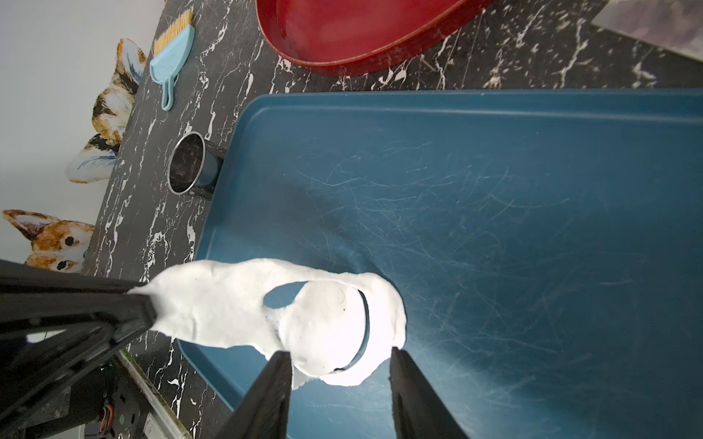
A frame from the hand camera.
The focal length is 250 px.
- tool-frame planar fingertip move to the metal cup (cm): left 18, then up 2
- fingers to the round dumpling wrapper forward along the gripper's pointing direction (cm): 6
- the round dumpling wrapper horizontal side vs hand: left
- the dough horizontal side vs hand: left
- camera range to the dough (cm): 14
